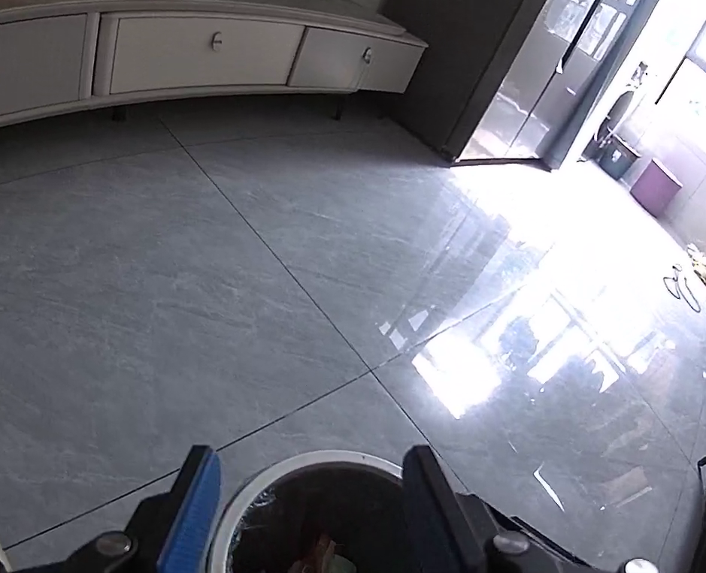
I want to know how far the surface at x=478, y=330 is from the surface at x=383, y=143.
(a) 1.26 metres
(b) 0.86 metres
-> (b) 0.86 metres
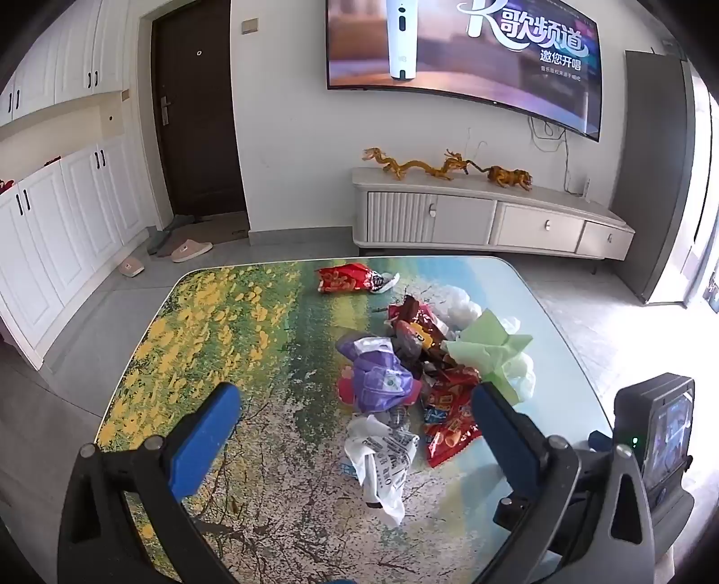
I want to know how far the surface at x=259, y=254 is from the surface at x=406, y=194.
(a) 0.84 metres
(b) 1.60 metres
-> (a) 0.84 metres
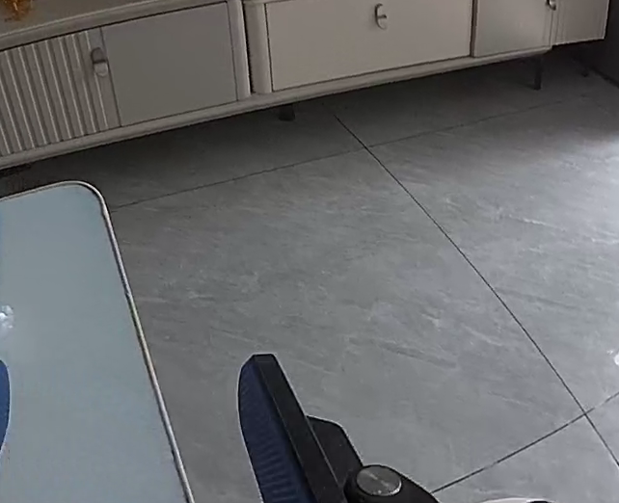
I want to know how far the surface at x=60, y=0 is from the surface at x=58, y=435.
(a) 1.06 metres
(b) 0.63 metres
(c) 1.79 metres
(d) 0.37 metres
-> (a) 1.06 metres
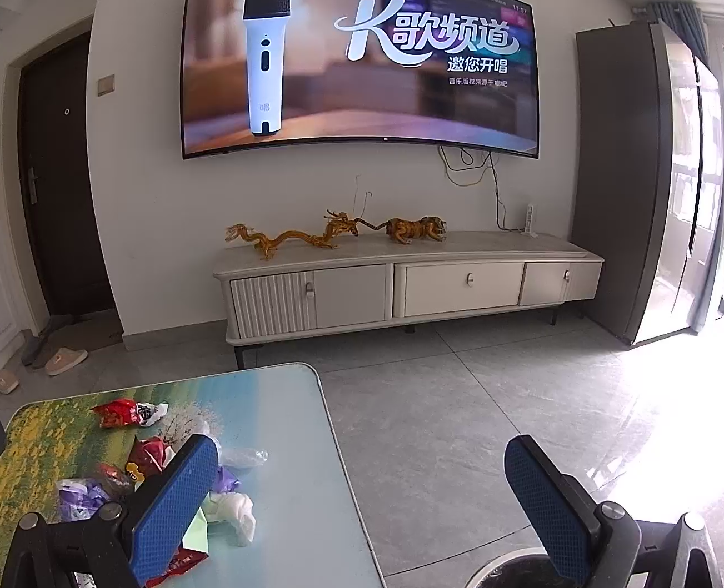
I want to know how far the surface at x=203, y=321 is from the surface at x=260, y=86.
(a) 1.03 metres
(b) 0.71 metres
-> (a) 1.03 metres
